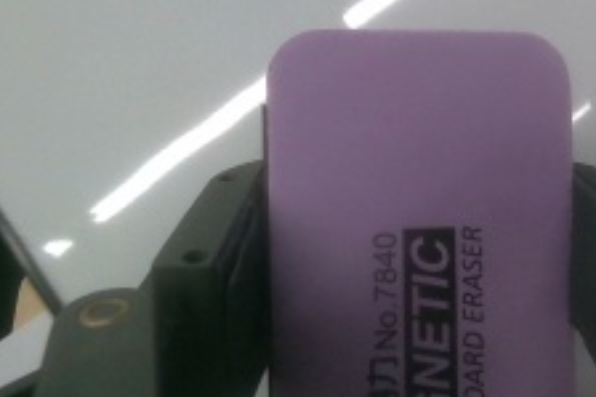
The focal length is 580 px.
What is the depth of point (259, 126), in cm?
12.2
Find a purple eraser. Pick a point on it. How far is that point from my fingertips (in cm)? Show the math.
Where the fingertips would meet: at (409, 209), depth ≈ 11.4 cm
Purple eraser: at (419, 126), depth ≈ 8.8 cm
Ahead = object depth − fingertip depth = 8.8 − 11.4 = -2.6 cm
Right of the fingertips ≈ -0.1 cm
Down from the fingertips ≈ -1.4 cm
Total distance = √(ahead² + right² + down²) = √((-2.6)² + (-0.1)² + (-1.4)²) = 3.0 cm
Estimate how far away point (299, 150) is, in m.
0.087
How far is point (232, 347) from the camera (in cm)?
7.3
